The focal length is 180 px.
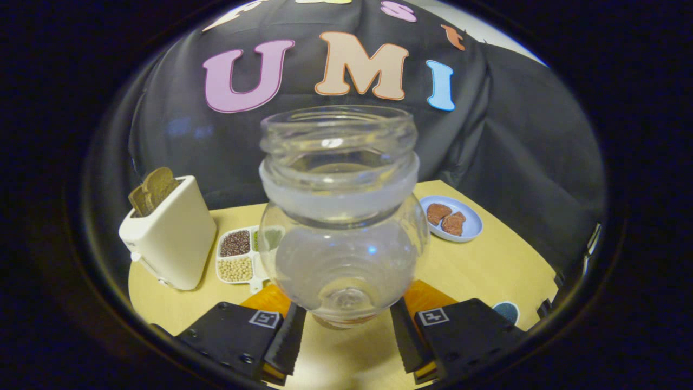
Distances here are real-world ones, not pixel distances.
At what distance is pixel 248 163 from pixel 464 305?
617 millimetres

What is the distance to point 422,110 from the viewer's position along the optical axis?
0.600 m

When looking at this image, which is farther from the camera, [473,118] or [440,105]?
[473,118]

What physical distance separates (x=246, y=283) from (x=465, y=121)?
109.9 cm

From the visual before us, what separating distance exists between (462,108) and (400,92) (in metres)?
0.390

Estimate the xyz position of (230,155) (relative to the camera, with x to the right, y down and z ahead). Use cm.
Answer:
(-38.5, -16.9, 45.4)

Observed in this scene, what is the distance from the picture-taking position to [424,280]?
274 millimetres

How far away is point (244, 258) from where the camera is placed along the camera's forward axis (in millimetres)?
249

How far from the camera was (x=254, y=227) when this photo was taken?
1.009ft

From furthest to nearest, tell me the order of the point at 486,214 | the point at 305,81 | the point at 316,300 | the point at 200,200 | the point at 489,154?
the point at 489,154
the point at 486,214
the point at 305,81
the point at 200,200
the point at 316,300

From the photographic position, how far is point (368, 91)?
0.495m

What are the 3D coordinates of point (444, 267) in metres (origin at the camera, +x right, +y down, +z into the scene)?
(0.188, 0.152, 0.300)

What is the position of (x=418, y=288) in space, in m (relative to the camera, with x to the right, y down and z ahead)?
(0.046, 0.068, 0.102)

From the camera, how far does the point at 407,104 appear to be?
0.567 metres

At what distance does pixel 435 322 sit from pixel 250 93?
2.082 ft

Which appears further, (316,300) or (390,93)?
(390,93)

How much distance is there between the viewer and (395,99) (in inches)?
21.30

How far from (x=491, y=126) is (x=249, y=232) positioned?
120.7 cm

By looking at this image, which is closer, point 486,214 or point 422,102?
point 486,214

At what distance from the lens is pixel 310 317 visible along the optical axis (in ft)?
0.651

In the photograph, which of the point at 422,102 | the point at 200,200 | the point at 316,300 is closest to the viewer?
the point at 316,300

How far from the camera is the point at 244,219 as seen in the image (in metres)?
0.362

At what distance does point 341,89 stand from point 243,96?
31.2 centimetres
